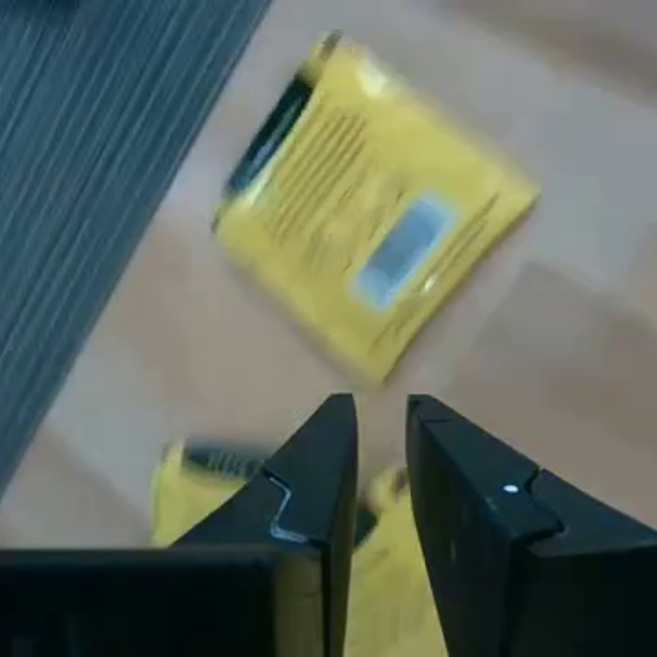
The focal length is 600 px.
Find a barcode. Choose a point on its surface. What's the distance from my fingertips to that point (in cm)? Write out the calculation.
Where the fingertips would meet: pixel (391, 428), depth ≈ 10.9 cm
Barcode: pixel (417, 234), depth ≈ 15.5 cm
Ahead = object depth − fingertip depth = 15.5 − 10.9 = 4.6 cm
Right of the fingertips ≈ 1.1 cm
Down from the fingertips ≈ -4.2 cm
Distance = √(ahead² + right² + down²) = √(4.6² + 1.1² + (-4.2)²) = 6.3 cm
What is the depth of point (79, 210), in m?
0.21
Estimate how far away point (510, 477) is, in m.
0.07
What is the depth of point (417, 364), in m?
0.16
